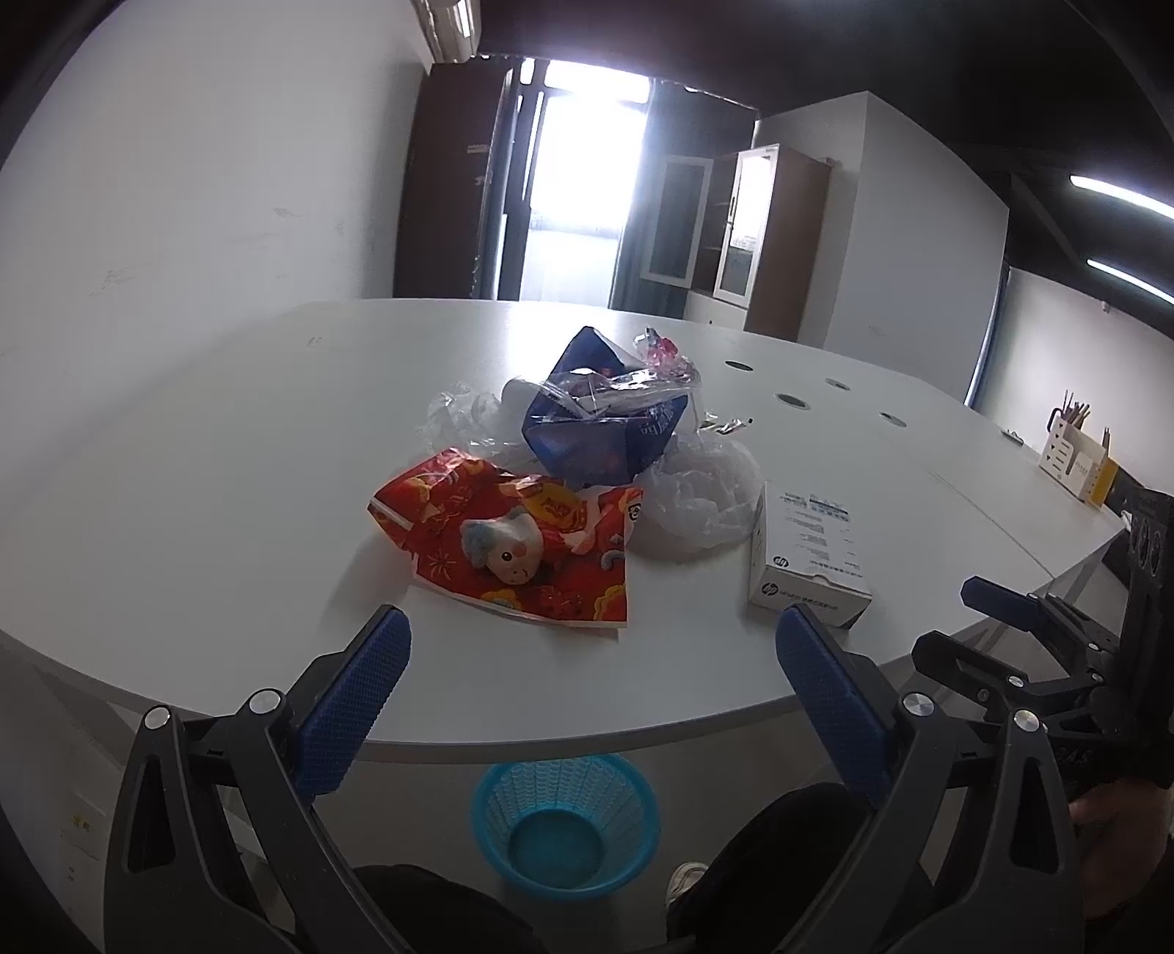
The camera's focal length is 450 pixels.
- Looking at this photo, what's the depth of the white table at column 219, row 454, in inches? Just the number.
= 12.3
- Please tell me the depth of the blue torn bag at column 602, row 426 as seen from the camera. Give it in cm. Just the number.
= 28.7
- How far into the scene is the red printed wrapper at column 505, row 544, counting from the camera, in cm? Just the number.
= 23.9
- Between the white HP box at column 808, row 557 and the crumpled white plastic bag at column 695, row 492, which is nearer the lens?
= white HP box
